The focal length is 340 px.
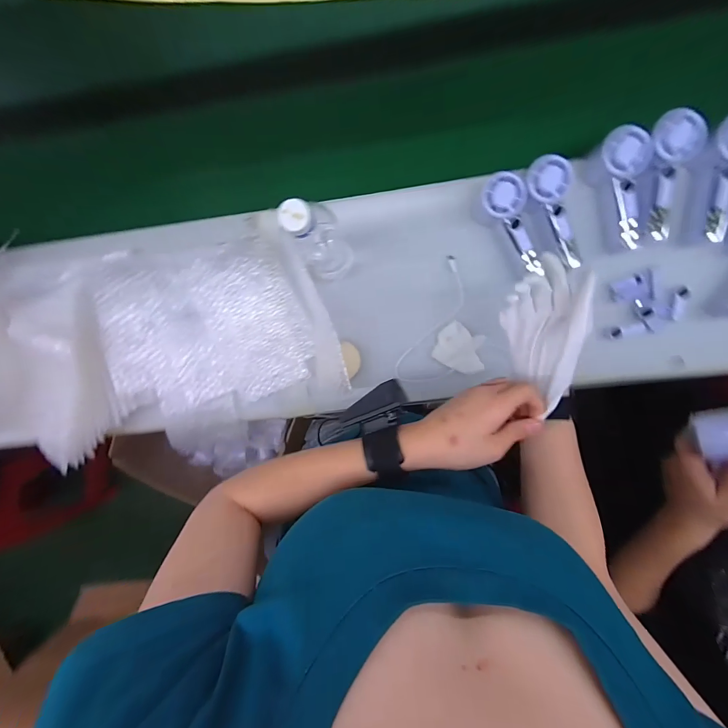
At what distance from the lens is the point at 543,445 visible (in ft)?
1.14

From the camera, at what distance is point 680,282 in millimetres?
490

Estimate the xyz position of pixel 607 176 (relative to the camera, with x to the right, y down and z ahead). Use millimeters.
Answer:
(327, -252, 454)

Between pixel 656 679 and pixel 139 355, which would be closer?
pixel 656 679

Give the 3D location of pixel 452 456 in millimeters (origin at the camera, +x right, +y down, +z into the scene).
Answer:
(77, 80, 292)

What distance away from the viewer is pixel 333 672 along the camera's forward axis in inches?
5.93

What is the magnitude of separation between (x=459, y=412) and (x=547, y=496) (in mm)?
135

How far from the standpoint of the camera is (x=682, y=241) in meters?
0.48

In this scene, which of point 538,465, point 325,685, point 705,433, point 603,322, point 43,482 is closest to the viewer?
point 325,685

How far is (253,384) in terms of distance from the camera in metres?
0.56

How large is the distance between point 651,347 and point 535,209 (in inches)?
10.74

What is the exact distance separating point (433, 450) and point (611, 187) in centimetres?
44.7

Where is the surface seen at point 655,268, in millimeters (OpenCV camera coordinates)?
(423, -139, 490)

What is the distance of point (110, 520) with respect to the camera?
1641 mm

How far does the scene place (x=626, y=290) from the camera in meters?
0.51

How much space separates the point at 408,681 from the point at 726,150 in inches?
26.15

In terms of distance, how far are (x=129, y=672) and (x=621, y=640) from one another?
0.25 m

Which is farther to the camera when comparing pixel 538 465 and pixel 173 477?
pixel 173 477

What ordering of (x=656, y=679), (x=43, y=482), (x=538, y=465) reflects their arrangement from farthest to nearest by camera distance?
(x=43, y=482)
(x=538, y=465)
(x=656, y=679)

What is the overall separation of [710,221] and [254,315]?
0.66 m

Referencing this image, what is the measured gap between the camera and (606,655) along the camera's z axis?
173 mm

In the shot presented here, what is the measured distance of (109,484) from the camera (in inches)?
60.43

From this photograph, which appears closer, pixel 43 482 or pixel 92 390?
pixel 92 390
